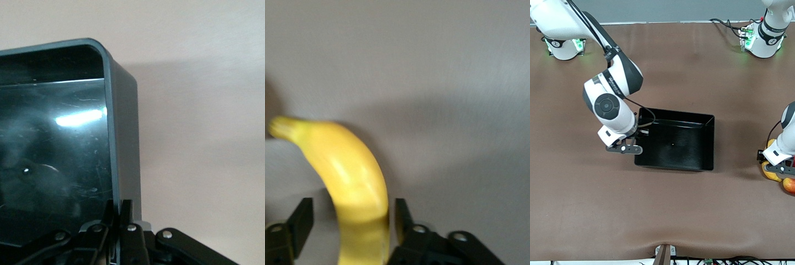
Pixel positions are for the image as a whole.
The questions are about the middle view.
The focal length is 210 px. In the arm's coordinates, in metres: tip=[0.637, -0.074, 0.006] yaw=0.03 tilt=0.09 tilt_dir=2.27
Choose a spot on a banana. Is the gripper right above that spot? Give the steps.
Banana: pixel (351, 179)
Going straight down, the gripper lands at: (353, 215)
Offset right in the picture ≈ 0.003 m
Offset up in the picture ≈ 0.034 m
Picture right, in the arm's axes = (cos(yaw), sin(yaw)) = (cos(0.03), sin(0.03)) = (1.000, 0.030)
Picture up, in the arm's axes = (-sin(yaw), cos(yaw)) = (-0.030, 1.000)
Move = offset right × picture right + offset up × picture up = 0.003 × (1.000, 0.030) + 0.034 × (-0.030, 1.000) = (0.002, 0.034) m
Goal = tip + move = (0.637, -0.074) + (0.002, 0.034) = (0.639, -0.040) m
Length of the move = √(0.002² + 0.034²) = 0.034 m
Lined up (within 0.02 m)? 0.034 ≥ 0.02, so no
